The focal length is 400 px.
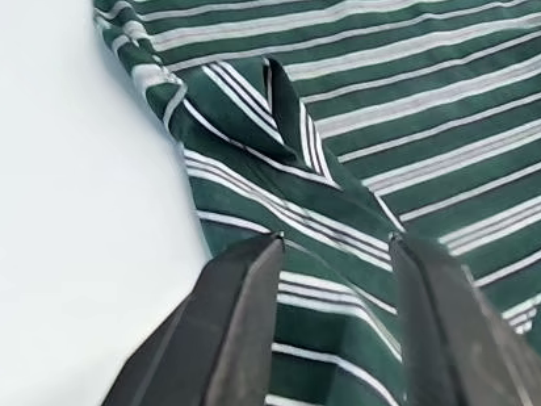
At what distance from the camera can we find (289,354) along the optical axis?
0.417 ft

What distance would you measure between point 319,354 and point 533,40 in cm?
22.7

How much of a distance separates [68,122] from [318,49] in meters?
0.124

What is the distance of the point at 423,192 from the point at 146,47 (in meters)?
0.147

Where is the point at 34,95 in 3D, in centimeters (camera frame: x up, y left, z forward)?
(4.8, 10.3, 19.2)

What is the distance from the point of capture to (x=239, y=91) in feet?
0.556

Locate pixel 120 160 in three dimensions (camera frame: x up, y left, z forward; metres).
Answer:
(0.018, 0.062, 0.178)

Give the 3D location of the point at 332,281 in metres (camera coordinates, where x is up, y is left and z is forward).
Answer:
(-0.027, -0.022, 0.135)

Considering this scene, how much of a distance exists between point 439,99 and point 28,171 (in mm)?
191

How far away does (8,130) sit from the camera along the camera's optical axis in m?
0.183

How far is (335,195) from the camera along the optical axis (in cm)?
16.5

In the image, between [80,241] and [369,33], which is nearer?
[80,241]

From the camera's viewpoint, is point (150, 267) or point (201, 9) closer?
point (150, 267)

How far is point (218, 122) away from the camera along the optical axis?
0.173 meters

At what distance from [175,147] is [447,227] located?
124 mm

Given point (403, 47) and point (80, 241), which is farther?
point (403, 47)

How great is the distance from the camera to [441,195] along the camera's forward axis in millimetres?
171

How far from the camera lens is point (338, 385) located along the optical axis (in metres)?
0.121

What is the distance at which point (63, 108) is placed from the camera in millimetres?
189

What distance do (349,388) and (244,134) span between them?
0.106m

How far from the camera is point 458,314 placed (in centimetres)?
6.1
